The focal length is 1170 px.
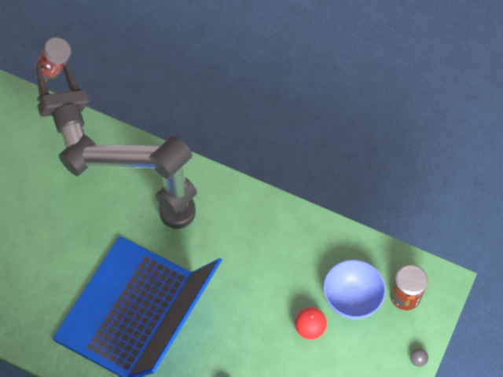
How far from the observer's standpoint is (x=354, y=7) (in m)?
4.011

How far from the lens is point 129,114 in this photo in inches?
149.37

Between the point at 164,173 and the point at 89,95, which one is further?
the point at 89,95

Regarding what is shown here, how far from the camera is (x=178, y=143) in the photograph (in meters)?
2.604

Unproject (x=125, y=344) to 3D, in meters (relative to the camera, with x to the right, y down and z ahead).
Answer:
(-0.289, 0.358, 2.693)

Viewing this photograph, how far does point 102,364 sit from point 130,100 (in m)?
1.336

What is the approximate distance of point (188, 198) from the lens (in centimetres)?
275.6

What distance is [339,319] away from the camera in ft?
9.018

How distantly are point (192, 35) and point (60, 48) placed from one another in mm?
1262

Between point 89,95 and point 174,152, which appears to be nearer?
point 174,152

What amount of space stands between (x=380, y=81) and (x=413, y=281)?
1328 mm

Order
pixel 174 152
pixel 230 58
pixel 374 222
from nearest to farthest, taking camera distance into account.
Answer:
pixel 174 152
pixel 374 222
pixel 230 58

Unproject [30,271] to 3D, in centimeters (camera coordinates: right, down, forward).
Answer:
(-52.4, 19.7, 278.2)

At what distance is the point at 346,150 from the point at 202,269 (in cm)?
118.0

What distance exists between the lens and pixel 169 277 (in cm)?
277.1

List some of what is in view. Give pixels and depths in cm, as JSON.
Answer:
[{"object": "bowl", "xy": [354, 289], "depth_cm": 278.0}, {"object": "can", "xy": [409, 287], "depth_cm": 267.1}]

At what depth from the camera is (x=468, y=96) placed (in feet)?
12.662

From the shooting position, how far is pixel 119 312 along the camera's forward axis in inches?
107.43
